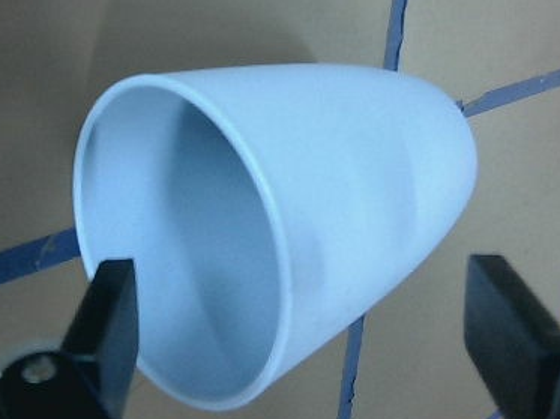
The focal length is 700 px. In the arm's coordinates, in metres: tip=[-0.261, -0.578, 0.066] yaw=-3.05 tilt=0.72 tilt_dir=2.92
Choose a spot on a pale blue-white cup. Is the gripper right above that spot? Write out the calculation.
Pale blue-white cup: pixel (272, 197)
Where the gripper would land: (303, 283)
Error right in the picture ~ -0.013 m
Error up in the picture ~ 0.030 m
Picture right, in the arm's axes = (cos(yaw), sin(yaw)) = (cos(-3.05), sin(-3.05)) = (-0.996, -0.091)
Picture up, in the arm's axes = (-sin(yaw), cos(yaw)) = (0.091, -0.996)
Move = error right * picture right + error up * picture up = -0.013 * (-0.996, -0.091) + 0.030 * (0.091, -0.996) = (0.016, -0.029) m
Target = tip + move = (-0.261, -0.578) + (0.016, -0.029) = (-0.245, -0.607) m
Distance to move = sqrt(0.016**2 + (-0.029)**2) = 0.033 m
Lined up (within 0.02 m)? 0.033 >= 0.02, so no
